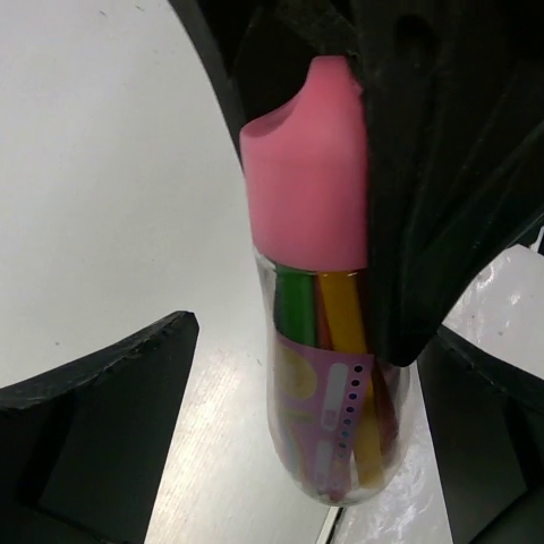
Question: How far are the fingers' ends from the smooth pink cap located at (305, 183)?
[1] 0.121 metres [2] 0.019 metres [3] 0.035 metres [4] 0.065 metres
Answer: 4

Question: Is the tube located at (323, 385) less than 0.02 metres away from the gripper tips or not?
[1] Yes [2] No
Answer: 2

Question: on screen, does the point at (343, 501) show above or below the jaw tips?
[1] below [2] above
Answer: 1

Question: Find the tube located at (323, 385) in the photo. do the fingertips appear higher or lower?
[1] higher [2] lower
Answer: 1

